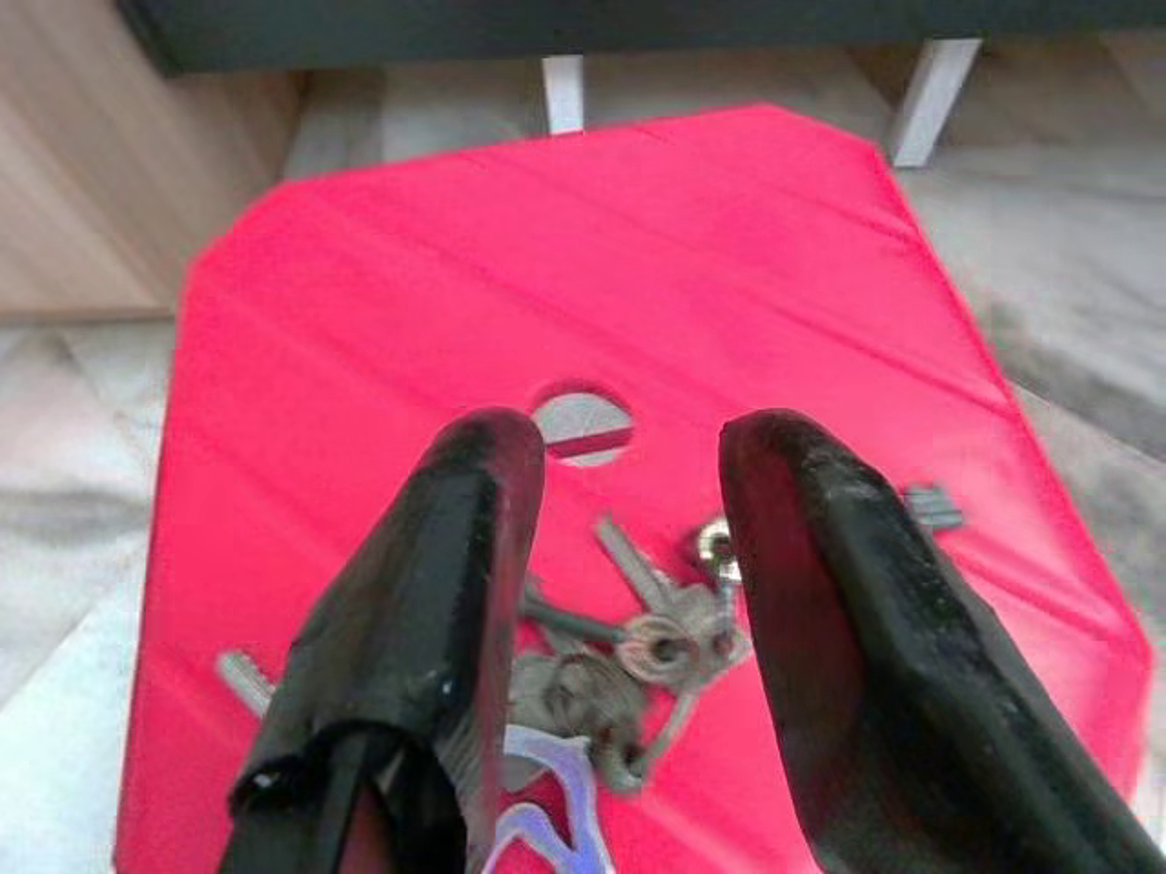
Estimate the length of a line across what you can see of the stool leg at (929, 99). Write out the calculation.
Physical size ≈ 5.0 cm
Edge pixels: (908, 90), (950, 108)
Apparent size = √((950 - 908)² + (108 - 90)²) = 46 px
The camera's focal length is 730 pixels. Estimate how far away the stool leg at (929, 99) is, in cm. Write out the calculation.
Distance from the camera = focal length × physical size / apparent size = 730 × 5.0 / 46 = 79.3 cm
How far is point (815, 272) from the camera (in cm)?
25.3
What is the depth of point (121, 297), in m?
0.70
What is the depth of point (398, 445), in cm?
22.2
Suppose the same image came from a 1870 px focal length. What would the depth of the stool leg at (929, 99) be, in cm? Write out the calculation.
Distance from the camera = focal length × physical size / apparent size = 1870 × 5.0 / 46 = 203.3 cm
